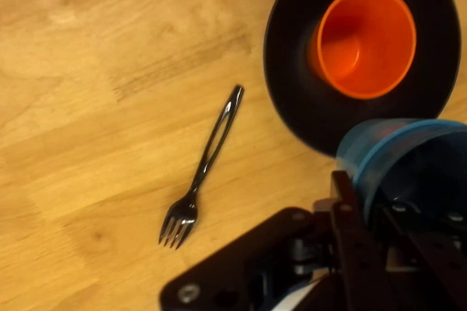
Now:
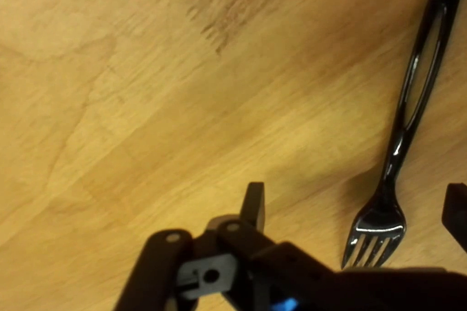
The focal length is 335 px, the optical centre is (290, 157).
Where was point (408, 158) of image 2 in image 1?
[207, 182]
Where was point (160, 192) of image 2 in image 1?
[55, 168]
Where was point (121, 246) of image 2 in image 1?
[11, 200]
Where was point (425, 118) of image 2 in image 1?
[218, 161]
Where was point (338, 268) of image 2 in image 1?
[157, 243]
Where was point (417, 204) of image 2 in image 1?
[210, 209]
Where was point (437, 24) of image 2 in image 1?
[226, 119]
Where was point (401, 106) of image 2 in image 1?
[205, 152]
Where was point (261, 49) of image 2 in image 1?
[141, 106]
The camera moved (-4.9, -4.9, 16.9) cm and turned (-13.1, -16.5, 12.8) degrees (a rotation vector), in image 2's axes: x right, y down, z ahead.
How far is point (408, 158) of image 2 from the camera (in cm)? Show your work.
Match in image 1: (207, 182)
Lens distortion: small
Corrected for the turn = (207, 182) rotated by (13.1, 16.5, -12.8) degrees = (303, 112)
Parallax in x = 303 - 408 = -105 px
Pixels from centre = 303 - 290 = 13 px
Depth = (focal length * move right - pixels from centre * move ahead) / parallax = (335 * (-4.9) - 13 * 16.9) / (-105) = (-1641.5 - 219.7) / (-105) = -1861.2 / (-105) = 17.7 cm
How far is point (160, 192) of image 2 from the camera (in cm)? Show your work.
Match in image 1: (55, 168)
Lens distortion: small
Corrected for the turn = (55, 168) rotated by (13.1, 16.5, -12.8) degrees = (176, 130)
Parallax in y = 130 - 192 = -62 px
Pixels from centre = 130 - 157 = -27 px
Depth = (focal length * move down - pixels from centre * move ahead) / parallax = (335 * (-4.9) - (-27) * 16.9) / (-62) = (-1641.5 - (-456.3)) / (-62) = -1185.2 / (-62) = 19.1 cm
